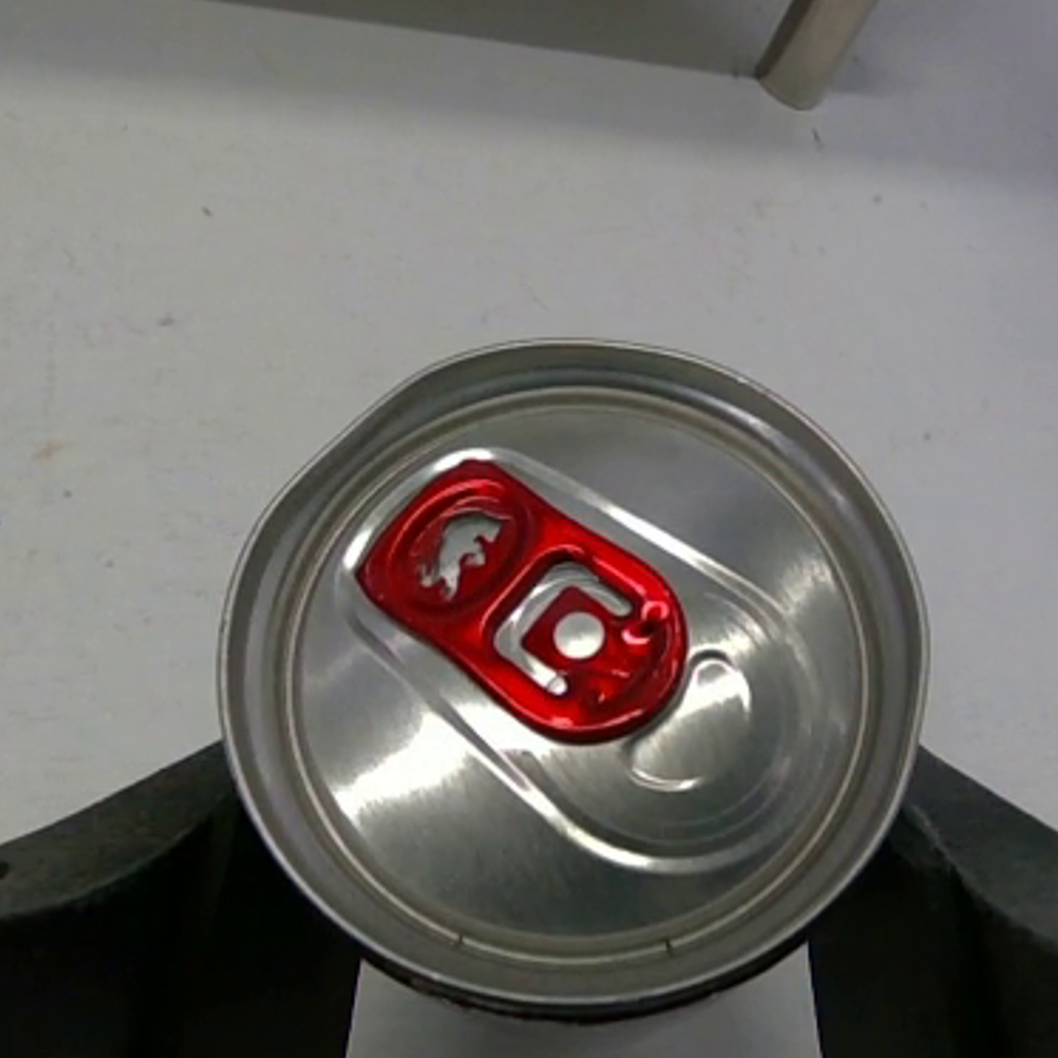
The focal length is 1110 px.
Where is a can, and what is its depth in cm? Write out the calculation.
Position in the image: (574, 656)
Edges: (334, 921), (822, 434)
Apparent size = sqrt((822 - 334)^2 + (921 - 434)^2) = 689 px
Physical size ≈ 5.6 cm
Depth = focal length * physical size / apparent size = 1110 * 5.6 / 689 = 9.0 cm
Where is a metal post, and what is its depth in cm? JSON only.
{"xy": [821, 46], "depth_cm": 36.2}
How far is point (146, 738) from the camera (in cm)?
19.6
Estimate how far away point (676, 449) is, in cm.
9.8
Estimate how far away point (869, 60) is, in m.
0.414
